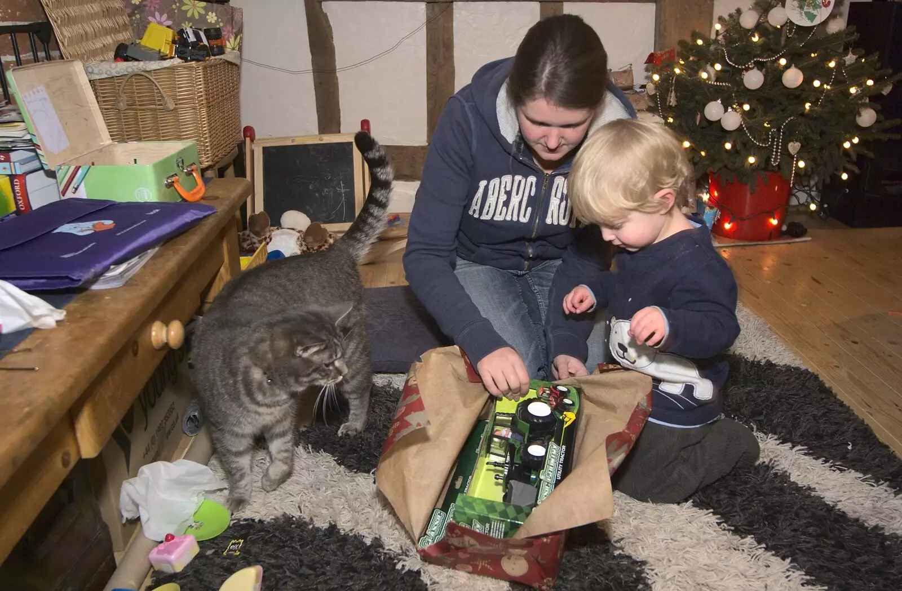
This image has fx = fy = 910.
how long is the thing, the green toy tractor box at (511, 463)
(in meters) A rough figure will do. 0.4 m
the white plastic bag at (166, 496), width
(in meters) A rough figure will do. 0.2 m
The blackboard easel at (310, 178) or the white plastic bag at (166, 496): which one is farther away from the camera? the blackboard easel
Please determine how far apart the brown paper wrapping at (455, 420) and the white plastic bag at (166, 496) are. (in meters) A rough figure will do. 0.6 m
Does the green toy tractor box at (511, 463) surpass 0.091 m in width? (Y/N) Y
